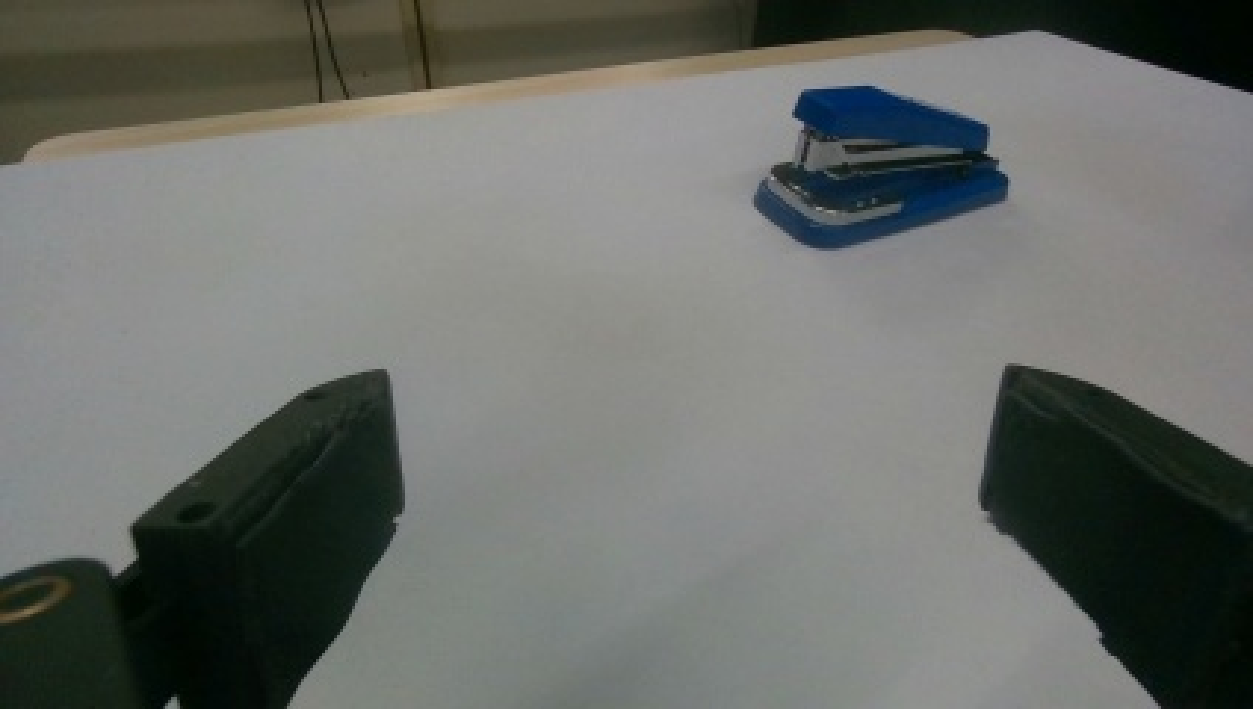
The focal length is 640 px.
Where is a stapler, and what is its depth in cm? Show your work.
Location: (890, 169)
Endpoints: (759, 184), (986, 127)
Span in pixels = √((986 − 759)² + (184 − 127)²) = 234 px
Physical span ≈ 11.5 cm
Depth = focal length × physical span ÷ span in pixels = 640 × 11.5 ÷ 234 = 31.5 cm
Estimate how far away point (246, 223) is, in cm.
28.5
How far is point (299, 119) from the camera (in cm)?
42.1
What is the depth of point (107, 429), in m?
0.194
